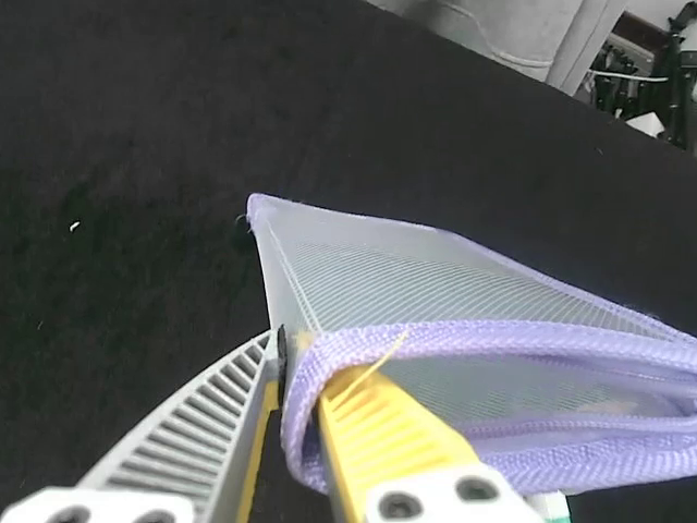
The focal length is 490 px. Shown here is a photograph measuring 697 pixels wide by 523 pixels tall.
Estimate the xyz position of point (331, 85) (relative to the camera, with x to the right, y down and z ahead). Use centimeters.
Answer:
(-0.3, -11.3, 33.1)

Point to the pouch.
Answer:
(436, 283)

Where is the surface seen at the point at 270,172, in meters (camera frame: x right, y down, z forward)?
(-0.040, -0.050, 0.300)

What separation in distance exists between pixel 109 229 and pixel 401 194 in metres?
0.171

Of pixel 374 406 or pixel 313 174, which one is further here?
pixel 313 174

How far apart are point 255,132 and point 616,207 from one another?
248 millimetres

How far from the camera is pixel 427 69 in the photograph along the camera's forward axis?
1.153ft

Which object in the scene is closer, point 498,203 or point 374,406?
point 374,406

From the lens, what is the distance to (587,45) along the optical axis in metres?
0.625

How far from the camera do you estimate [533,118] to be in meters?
0.354

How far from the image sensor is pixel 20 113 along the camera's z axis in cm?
28.3

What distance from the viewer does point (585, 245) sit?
32.4 centimetres

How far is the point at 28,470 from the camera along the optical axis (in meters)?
0.226

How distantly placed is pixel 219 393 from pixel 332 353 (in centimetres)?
2.4

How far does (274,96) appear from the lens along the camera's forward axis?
320mm

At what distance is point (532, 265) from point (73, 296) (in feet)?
0.867

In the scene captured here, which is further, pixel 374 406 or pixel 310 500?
pixel 310 500

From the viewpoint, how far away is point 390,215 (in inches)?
12.00
